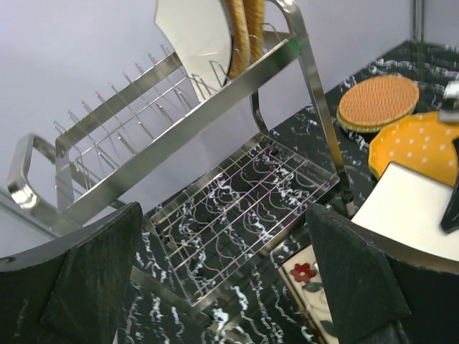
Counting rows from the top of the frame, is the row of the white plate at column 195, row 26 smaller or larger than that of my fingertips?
Smaller
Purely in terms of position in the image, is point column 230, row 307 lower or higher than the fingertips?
Lower
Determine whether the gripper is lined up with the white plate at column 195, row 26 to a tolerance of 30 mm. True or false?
False
